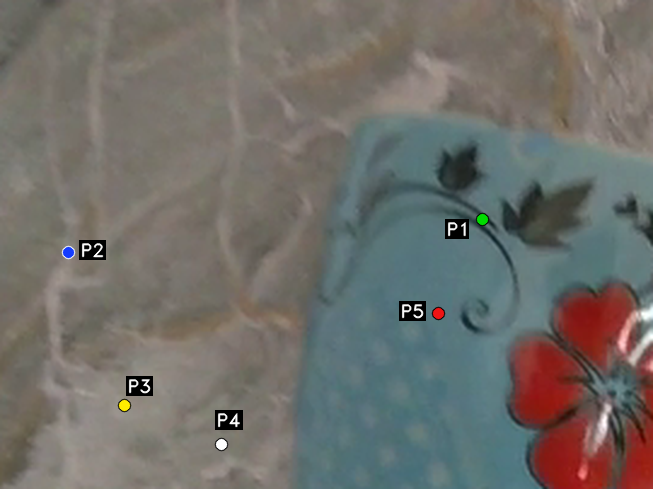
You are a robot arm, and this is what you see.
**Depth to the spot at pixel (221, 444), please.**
~8.7 inches

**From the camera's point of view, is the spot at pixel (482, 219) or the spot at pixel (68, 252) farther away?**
The spot at pixel (68, 252)

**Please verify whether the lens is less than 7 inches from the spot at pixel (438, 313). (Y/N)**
Y

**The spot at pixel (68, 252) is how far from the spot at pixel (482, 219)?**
~6.3 inches

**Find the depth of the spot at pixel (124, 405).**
~9.2 inches

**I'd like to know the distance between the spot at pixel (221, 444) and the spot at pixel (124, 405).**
~1.1 inches

